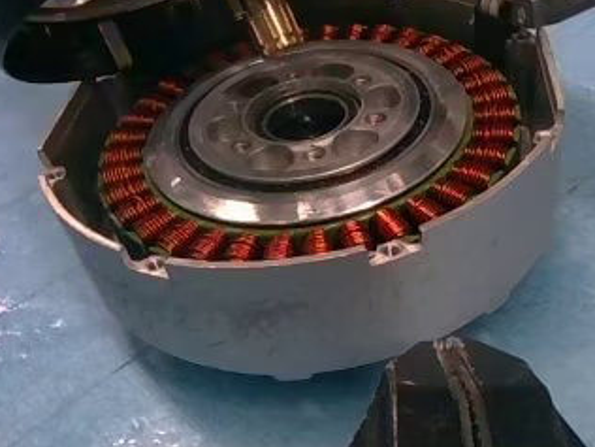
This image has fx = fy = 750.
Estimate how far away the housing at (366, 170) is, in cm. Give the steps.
Actual size ≈ 8.5 cm
Opposite edges: (91, 274), (560, 98)
Apparent size = √((560 − 91)² + (274 − 98)²) = 501 px
Depth = focal length × actual size ÷ apparent size = 750 × 8.5 ÷ 501 = 12.7 cm
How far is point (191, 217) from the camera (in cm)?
12.8
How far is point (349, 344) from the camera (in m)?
0.118
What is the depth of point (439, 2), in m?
0.165
